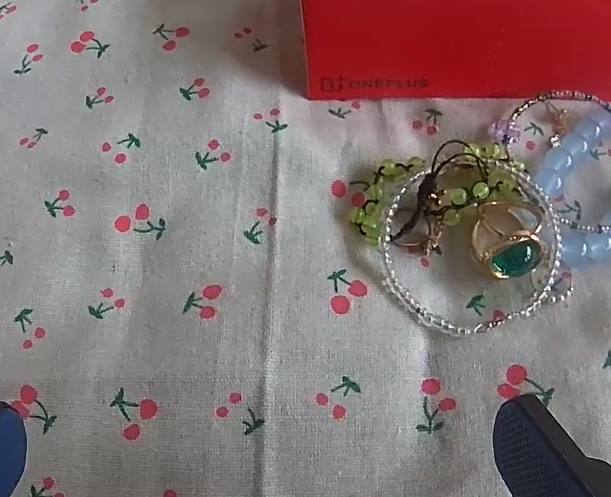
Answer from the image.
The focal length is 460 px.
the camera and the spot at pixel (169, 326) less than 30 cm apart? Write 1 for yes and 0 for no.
1
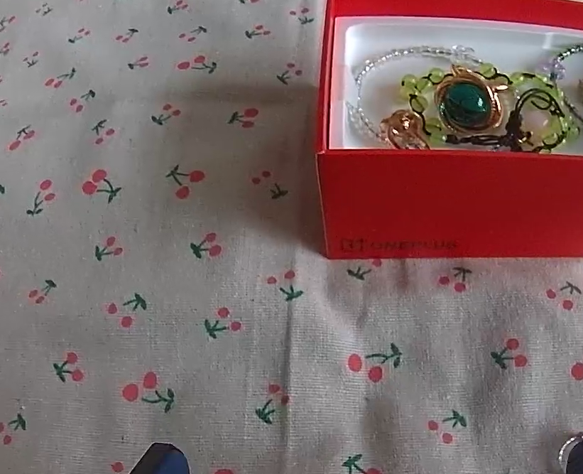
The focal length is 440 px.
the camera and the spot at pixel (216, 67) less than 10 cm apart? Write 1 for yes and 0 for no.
0
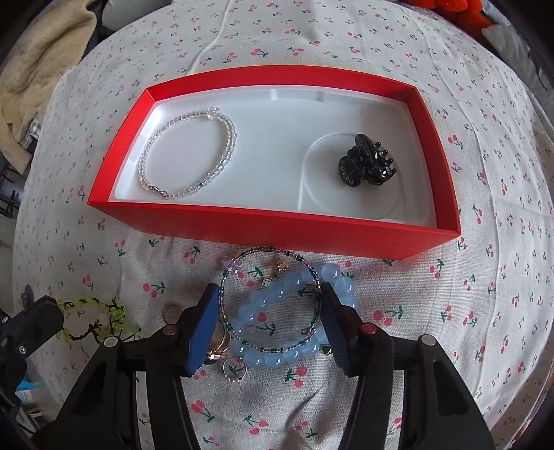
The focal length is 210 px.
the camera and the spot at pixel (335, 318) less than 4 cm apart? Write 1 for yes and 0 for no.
0
